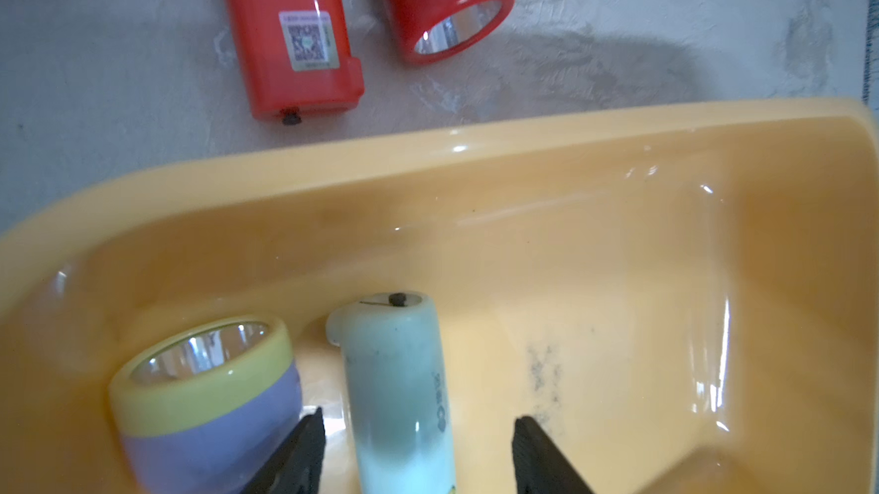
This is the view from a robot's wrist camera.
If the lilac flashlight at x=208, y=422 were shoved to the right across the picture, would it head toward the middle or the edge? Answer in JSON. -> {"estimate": "the middle"}
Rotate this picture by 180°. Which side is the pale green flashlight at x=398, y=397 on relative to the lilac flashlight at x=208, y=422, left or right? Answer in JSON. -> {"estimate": "left"}
